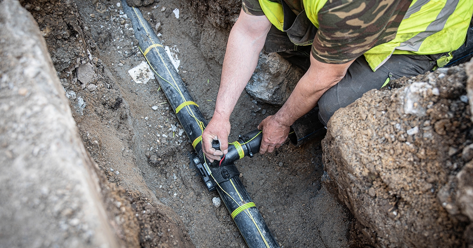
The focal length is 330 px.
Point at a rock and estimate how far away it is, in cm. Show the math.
Pixel: (273, 78)
Edges: (256, 97), (288, 62)
Apparent size = sqrt((288 - 256)^2 + (97 - 62)^2) = 47 px
True size ≈ 22.0 cm
Depth = focal length * true size / apparent size = 330 * 22.0 / 47 = 154.5 cm
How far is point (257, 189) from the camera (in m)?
1.481
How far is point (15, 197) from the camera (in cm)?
70.1
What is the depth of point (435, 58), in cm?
113.7
